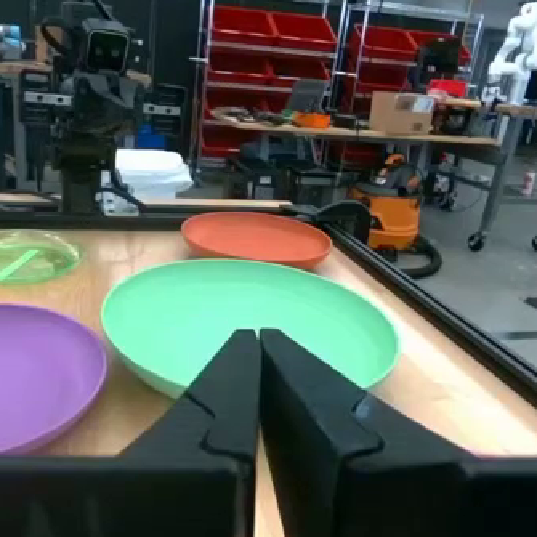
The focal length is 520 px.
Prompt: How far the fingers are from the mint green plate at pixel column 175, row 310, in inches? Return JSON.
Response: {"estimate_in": 15.1}

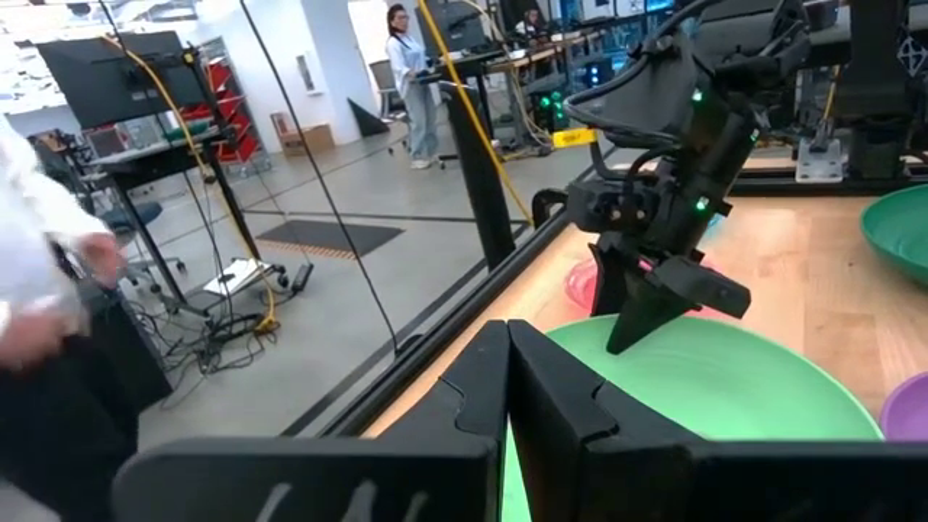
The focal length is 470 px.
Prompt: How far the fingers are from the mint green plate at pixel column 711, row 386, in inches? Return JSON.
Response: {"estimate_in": 11.3}

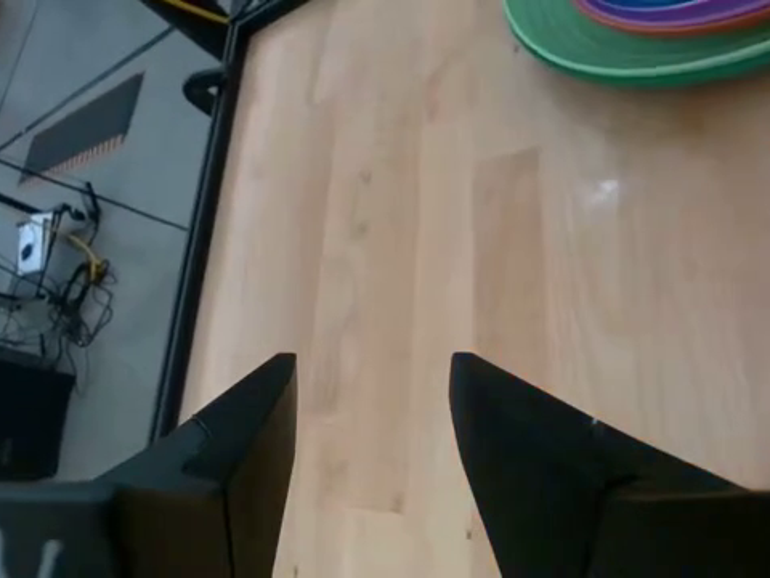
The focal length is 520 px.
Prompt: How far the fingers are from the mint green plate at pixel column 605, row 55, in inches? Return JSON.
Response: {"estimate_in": 12.0}

